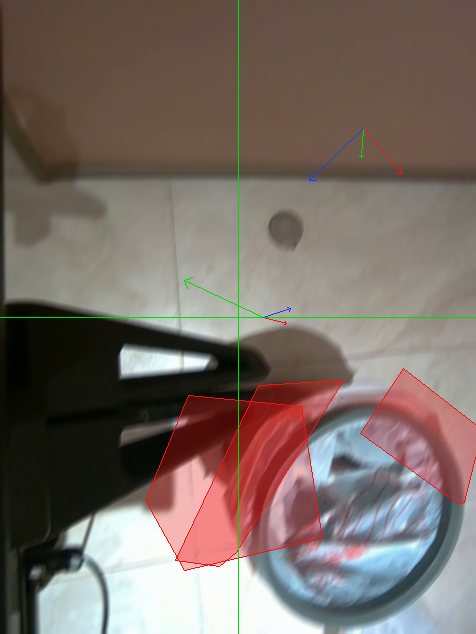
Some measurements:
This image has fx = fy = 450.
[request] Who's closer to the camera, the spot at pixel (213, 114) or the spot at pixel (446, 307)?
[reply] the spot at pixel (213, 114)
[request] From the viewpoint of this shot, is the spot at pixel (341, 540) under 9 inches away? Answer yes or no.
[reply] no
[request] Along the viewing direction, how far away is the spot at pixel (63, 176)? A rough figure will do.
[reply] approx. 25 inches
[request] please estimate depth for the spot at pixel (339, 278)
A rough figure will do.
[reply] approx. 31 inches
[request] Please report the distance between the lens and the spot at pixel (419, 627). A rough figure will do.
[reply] approx. 30 inches
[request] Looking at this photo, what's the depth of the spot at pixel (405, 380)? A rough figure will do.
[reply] approx. 32 inches
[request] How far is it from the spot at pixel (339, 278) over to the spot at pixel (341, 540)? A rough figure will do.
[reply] approx. 16 inches
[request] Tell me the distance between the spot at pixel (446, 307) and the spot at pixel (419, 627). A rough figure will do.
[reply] approx. 23 inches
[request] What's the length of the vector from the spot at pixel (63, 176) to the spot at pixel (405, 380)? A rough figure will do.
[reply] approx. 26 inches
